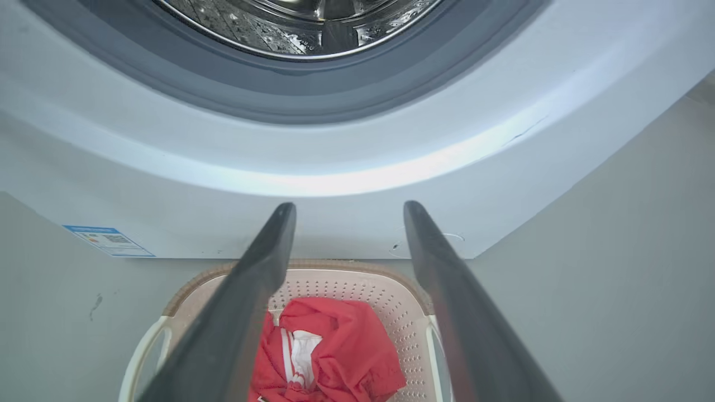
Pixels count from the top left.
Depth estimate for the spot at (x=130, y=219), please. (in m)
0.337 m

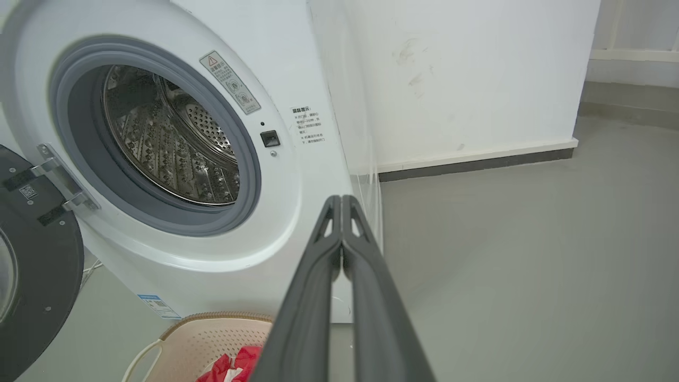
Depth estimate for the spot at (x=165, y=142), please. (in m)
0.702 m

